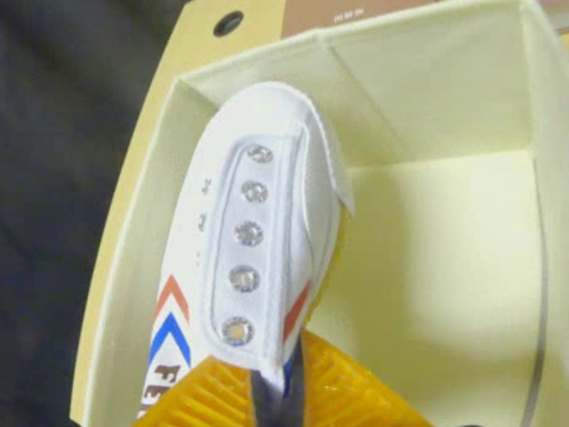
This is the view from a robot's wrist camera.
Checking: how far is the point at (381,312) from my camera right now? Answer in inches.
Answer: 10.6
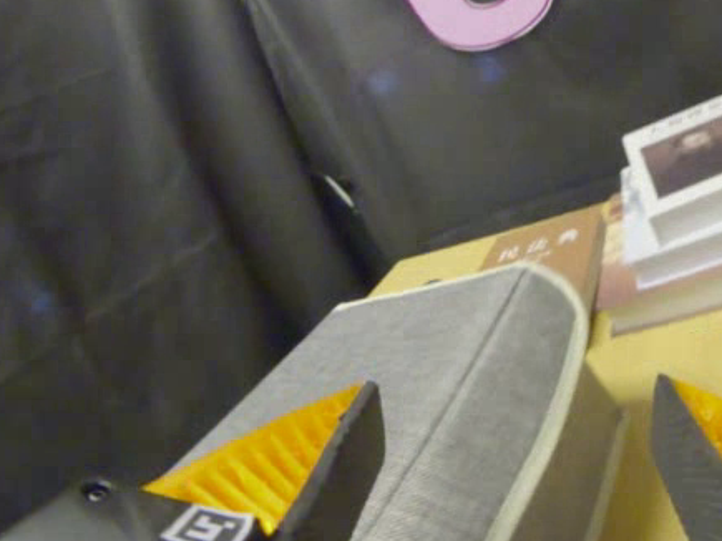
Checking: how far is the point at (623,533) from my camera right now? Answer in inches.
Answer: 11.7
